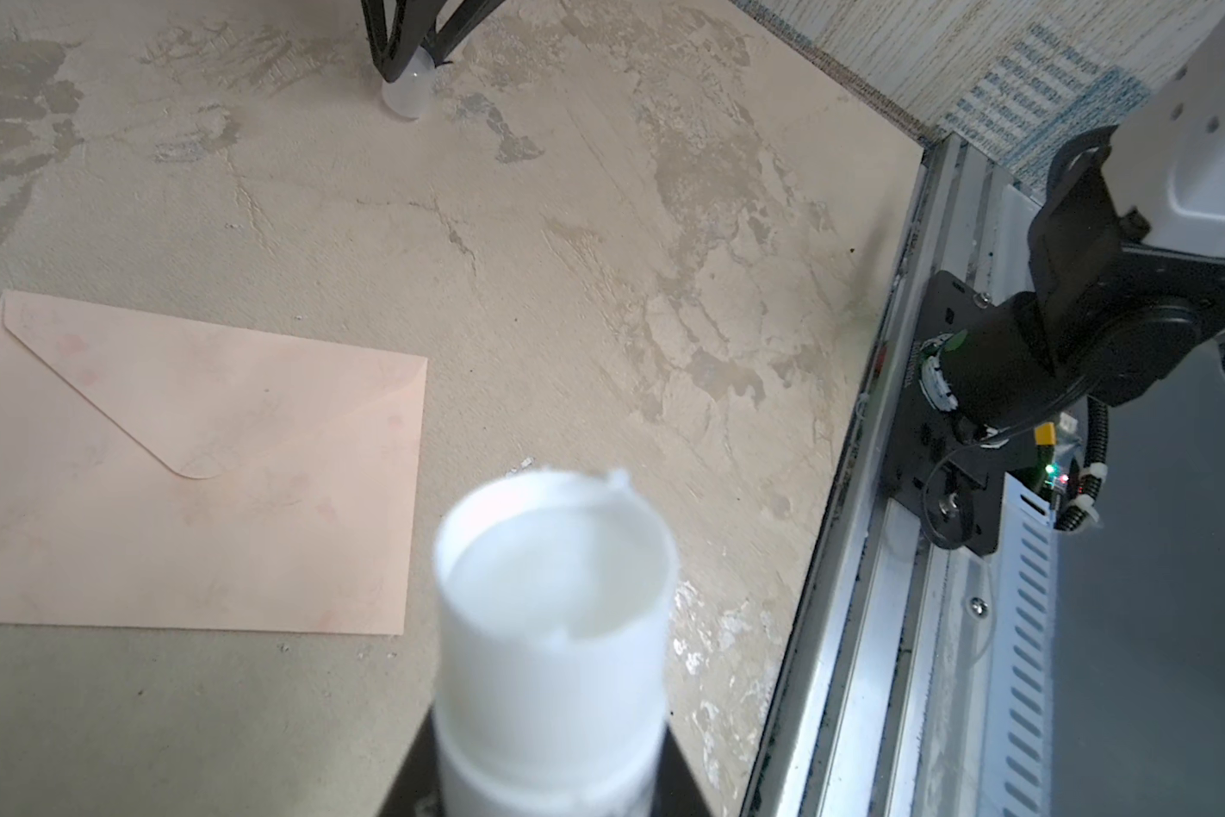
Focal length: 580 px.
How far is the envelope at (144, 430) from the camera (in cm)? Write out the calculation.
Actual span ≈ 11.3 cm
Edge pixels: (128, 625), (154, 315)
Apparent span = sqrt((154 - 128)^2 + (625 - 315)^2) = 311 px
Depth = focal length * actual span / apparent span = 580 * 11.3 / 311 = 21.1 cm
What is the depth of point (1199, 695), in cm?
33.0
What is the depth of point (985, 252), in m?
0.473
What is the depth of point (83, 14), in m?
0.295
